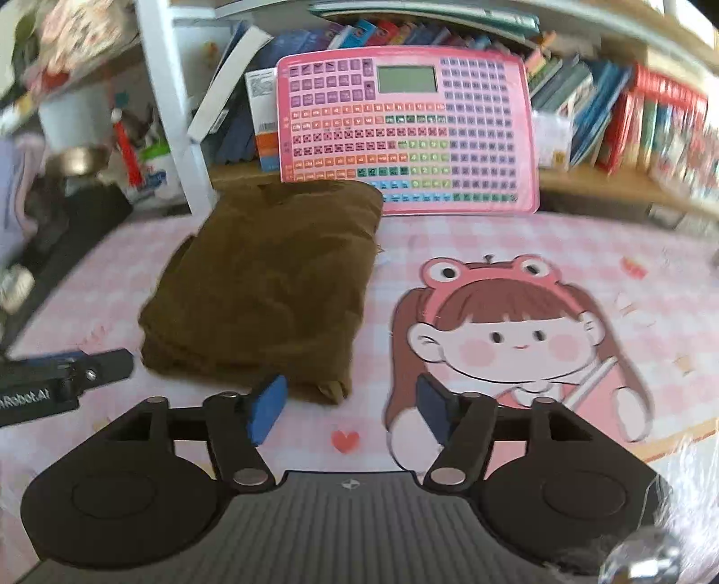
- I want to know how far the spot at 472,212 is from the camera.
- around 14.3 in
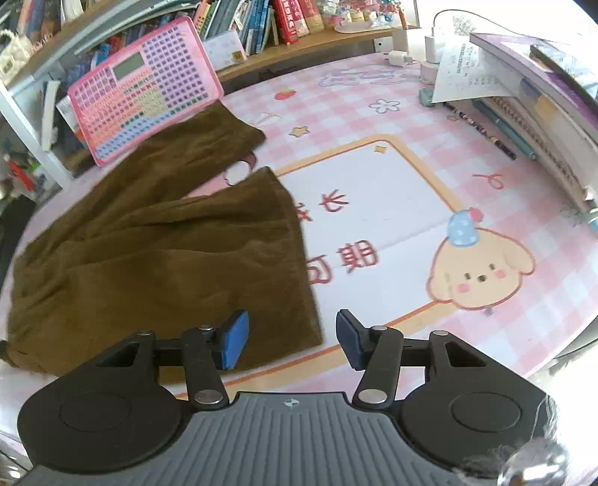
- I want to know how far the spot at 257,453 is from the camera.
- around 1.6 in
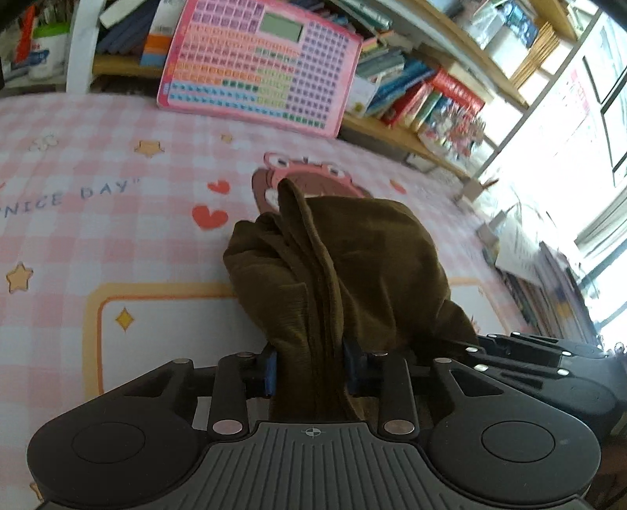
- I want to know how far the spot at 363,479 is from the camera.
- around 1.7 in
